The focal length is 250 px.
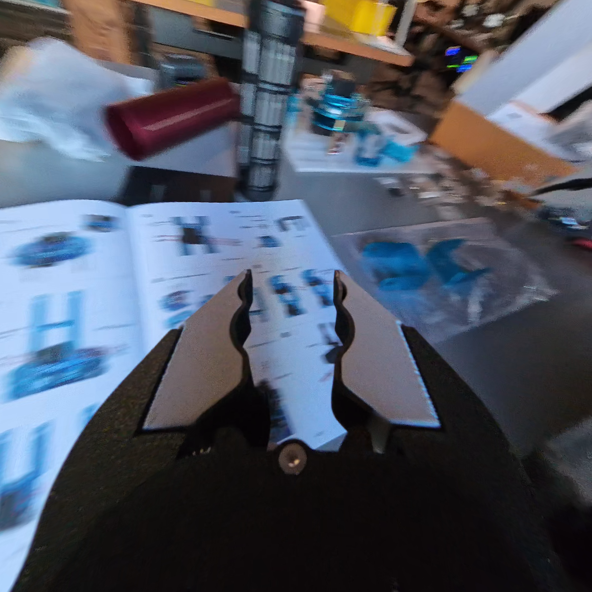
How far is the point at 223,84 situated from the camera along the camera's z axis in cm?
38.8

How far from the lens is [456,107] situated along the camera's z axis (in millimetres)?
555

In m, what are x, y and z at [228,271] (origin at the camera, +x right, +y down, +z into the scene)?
(-0.069, -0.025, 0.260)

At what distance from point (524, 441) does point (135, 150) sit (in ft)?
1.79

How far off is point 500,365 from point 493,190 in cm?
43.3

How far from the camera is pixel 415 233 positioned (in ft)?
1.24

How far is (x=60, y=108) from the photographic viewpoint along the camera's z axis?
271mm

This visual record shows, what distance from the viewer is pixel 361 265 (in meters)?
0.32

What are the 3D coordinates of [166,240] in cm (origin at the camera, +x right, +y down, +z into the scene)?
(-13.3, -5.7, 26.0)

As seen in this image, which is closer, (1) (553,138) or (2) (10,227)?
(2) (10,227)

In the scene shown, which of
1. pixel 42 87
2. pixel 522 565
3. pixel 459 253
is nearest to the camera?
pixel 522 565

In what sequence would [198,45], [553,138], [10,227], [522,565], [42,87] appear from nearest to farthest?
[522,565] < [10,227] < [42,87] < [553,138] < [198,45]

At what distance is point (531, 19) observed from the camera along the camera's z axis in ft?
9.87

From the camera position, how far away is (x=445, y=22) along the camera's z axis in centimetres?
322.3

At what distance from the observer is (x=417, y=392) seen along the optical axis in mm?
69

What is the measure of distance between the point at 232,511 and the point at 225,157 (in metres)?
0.43

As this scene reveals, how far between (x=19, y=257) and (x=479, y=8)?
21.406ft

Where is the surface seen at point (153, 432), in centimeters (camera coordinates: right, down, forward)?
(-3.4, 3.3, 6.0)

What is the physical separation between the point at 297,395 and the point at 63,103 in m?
0.39

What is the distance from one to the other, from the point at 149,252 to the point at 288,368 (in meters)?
0.18

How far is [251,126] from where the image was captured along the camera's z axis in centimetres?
27.0

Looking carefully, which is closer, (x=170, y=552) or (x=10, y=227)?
(x=170, y=552)

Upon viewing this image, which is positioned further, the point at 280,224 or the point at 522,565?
the point at 280,224
